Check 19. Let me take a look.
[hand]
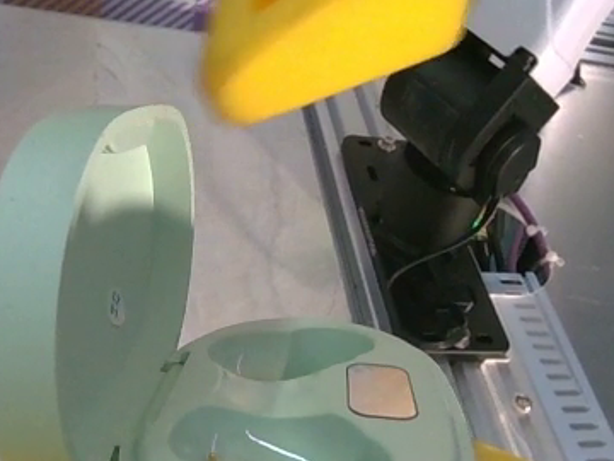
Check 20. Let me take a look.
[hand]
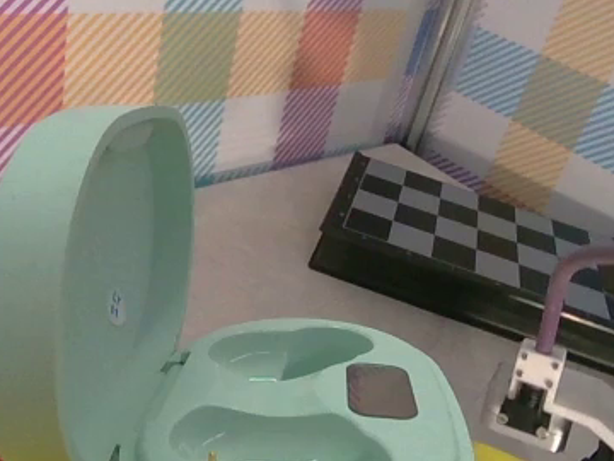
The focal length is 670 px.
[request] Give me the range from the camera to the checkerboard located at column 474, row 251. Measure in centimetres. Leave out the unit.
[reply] 60.8
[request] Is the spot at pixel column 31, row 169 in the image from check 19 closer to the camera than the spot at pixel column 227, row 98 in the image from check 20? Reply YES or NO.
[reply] YES
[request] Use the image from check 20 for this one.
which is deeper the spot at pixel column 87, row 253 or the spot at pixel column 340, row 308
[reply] spot at pixel column 340, row 308
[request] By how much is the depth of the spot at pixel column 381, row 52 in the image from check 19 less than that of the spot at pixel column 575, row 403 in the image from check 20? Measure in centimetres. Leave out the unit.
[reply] 23.2
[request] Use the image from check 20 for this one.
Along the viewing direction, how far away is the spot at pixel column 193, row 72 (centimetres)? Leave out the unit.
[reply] 61.9
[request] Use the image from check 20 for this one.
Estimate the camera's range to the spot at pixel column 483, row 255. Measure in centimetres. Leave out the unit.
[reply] 60.6
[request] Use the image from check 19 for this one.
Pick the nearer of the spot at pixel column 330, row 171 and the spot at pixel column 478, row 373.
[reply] spot at pixel column 478, row 373
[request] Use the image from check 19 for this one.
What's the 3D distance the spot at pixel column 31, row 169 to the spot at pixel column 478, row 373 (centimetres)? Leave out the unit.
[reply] 36.7
